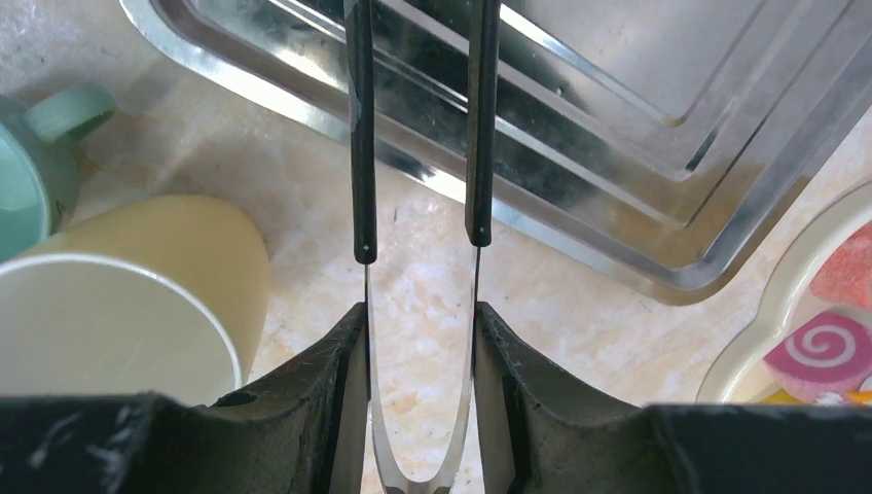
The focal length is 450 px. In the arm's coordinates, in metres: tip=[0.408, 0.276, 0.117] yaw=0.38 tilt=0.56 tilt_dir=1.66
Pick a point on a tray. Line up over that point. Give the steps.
Tray: at (658, 144)
Going straight down, the gripper lands at: (396, 229)
Gap right in the picture ~ 0.143 m
Gap up in the picture ~ 0.044 m
Picture right, in the arm's axes = (cos(yaw), sin(yaw)) = (cos(0.38), sin(0.38)) = (0.929, 0.371)
Picture up, in the arm's axes = (-sin(yaw), cos(yaw)) = (-0.371, 0.929)
Move = gap right * picture right + gap up * picture up = 0.143 * (0.929, 0.371) + 0.044 * (-0.371, 0.929) = (0.117, 0.094) m
Target = tip + move = (0.408, 0.276) + (0.117, 0.094) = (0.525, 0.370) m
Length of the move = sqrt(0.117**2 + 0.094**2) = 0.150 m
Lined up before moving (within 0.02 m)? 0.150 >= 0.02, so no
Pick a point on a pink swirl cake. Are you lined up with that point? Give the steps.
Pink swirl cake: at (823, 351)
Going straight down, the gripper lands at: (396, 229)
Gap right in the picture ~ 0.272 m
Gap up in the picture ~ -0.086 m
Picture right, in the arm's axes = (cos(yaw), sin(yaw)) = (cos(0.38), sin(0.38)) = (0.929, 0.371)
Picture up, in the arm's axes = (-sin(yaw), cos(yaw)) = (-0.371, 0.929)
Move = gap right * picture right + gap up * picture up = 0.272 * (0.929, 0.371) + (-0.086) * (-0.371, 0.929) = (0.285, 0.021) m
Target = tip + move = (0.408, 0.276) + (0.285, 0.021) = (0.693, 0.297) m
Length of the move = sqrt(0.285**2 + 0.021**2) = 0.286 m
Lined up (within 0.02 m)? 0.286 >= 0.02, so no
